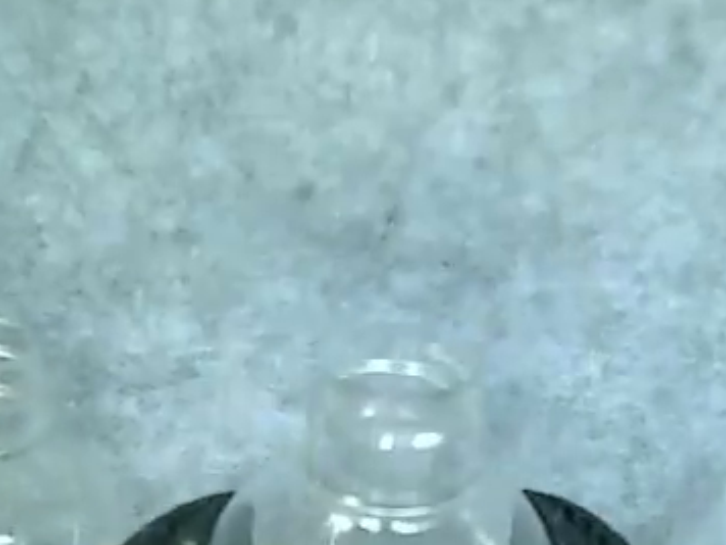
distance from camera to the point at 641,133 ... 13 cm
more remote of the point at 111,509 and the point at 88,15 ... The point at 111,509
the point at 339,35 observed depth ... 13 cm
estimated 3D distance, the point at 641,133 to the point at 111,509 ... 11 cm
real distance the point at 88,15 to the point at 143,343 ... 5 cm
estimated depth of the point at 445,152 ... 13 cm
estimated depth of the point at 143,343 ... 15 cm
depth reading for the point at 476,172 ... 13 cm
